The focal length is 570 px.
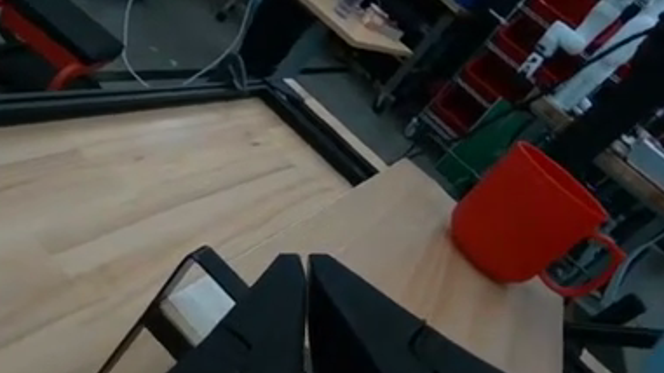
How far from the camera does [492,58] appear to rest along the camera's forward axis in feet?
13.424

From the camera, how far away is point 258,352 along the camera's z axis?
0.066 meters

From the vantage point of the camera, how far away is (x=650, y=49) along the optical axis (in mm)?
677

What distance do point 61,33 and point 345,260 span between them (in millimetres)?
1673

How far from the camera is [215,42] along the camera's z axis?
3507 mm

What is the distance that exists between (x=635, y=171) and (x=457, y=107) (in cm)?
204.2

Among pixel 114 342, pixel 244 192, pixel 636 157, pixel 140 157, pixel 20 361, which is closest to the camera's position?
pixel 20 361

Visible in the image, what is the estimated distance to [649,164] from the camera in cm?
224.1

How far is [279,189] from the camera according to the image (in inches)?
27.35

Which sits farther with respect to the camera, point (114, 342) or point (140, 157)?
point (140, 157)

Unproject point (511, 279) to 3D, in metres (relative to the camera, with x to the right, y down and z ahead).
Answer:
(0.142, 0.075, 0.477)

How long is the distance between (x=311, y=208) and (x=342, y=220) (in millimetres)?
324

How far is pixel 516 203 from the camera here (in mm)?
454

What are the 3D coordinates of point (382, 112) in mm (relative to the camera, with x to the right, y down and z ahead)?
(383, -588, 4584)

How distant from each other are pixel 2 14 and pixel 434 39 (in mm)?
3069

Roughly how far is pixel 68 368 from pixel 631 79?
662 mm

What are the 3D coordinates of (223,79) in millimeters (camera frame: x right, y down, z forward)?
(-162, -159, 825)

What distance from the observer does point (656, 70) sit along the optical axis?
0.672m

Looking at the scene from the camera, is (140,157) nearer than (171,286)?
No

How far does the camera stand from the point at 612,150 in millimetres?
2293

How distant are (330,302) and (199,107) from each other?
67.0cm

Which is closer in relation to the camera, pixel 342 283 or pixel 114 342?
pixel 342 283

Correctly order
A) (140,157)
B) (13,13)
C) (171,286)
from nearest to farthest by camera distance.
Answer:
(171,286), (140,157), (13,13)
